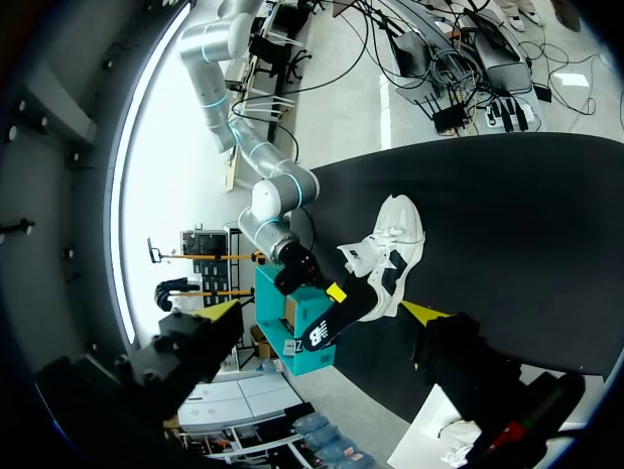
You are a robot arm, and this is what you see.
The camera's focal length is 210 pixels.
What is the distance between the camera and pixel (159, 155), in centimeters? About 242.0 centimeters
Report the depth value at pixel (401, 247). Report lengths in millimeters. About 391 millimeters
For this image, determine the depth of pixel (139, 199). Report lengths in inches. About 93.0 inches
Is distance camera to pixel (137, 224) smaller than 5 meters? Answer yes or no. Yes
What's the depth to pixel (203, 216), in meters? About 2.892 meters
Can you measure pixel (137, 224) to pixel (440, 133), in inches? About 144.0 inches
